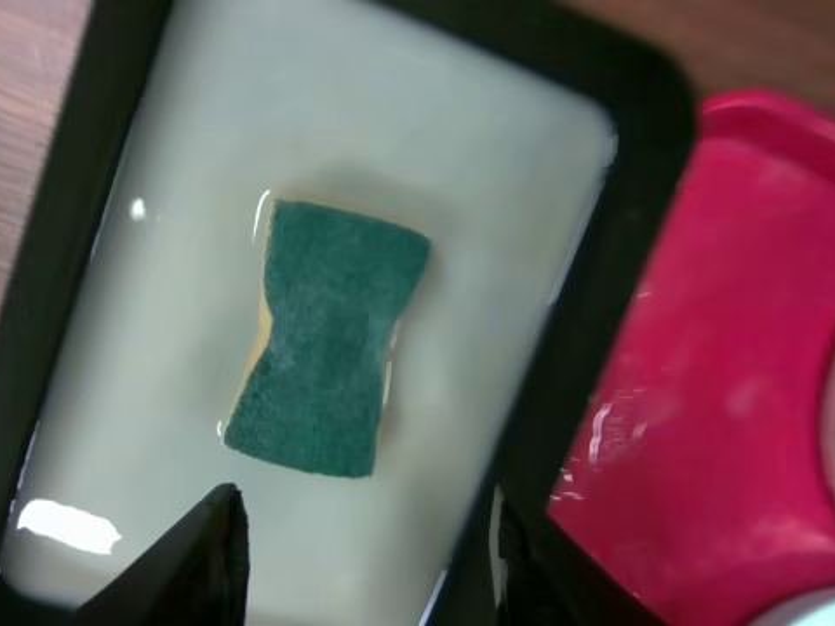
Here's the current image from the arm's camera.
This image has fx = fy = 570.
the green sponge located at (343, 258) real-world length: 0.09 m.
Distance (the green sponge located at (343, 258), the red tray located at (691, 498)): 0.19 m.
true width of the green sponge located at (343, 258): 0.04 m.
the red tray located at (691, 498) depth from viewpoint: 0.25 m.
